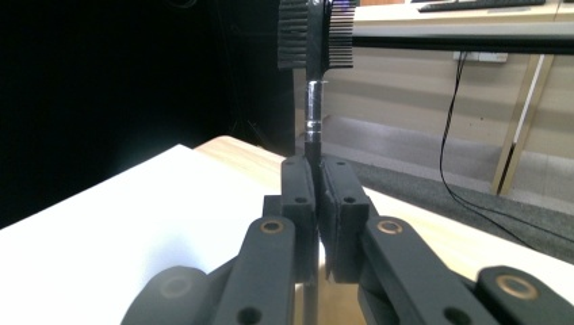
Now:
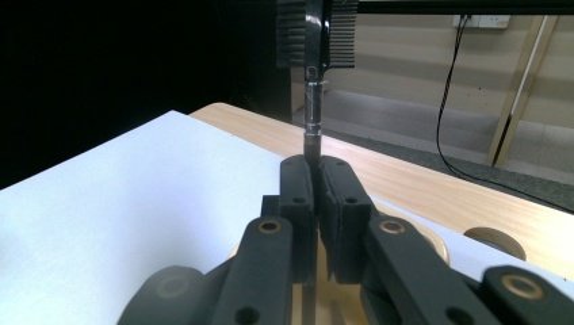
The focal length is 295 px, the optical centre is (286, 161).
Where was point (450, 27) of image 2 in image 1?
[450, 60]
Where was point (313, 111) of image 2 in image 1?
moved
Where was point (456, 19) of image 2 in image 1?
[456, 53]
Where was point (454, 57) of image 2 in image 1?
[455, 88]
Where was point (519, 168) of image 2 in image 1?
[524, 198]
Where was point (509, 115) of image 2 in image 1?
[512, 145]
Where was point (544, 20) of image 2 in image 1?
[542, 56]
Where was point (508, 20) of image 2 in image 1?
[507, 55]
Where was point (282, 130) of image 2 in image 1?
hidden
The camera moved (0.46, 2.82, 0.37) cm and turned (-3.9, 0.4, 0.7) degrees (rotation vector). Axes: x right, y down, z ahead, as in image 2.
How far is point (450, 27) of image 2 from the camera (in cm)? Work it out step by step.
In image 1: (450, 60)
Lens distortion: small
Corrected for the turn = (450, 60) rotated by (3.9, -0.4, -0.7) degrees = (450, 35)
Shift in y = 35 - 27 = 8 px, too small to triangulate
Depth: about 109.6 cm
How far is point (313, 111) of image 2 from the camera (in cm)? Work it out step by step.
In image 1: it moved, so can't triangulate
Depth: about 10.2 cm
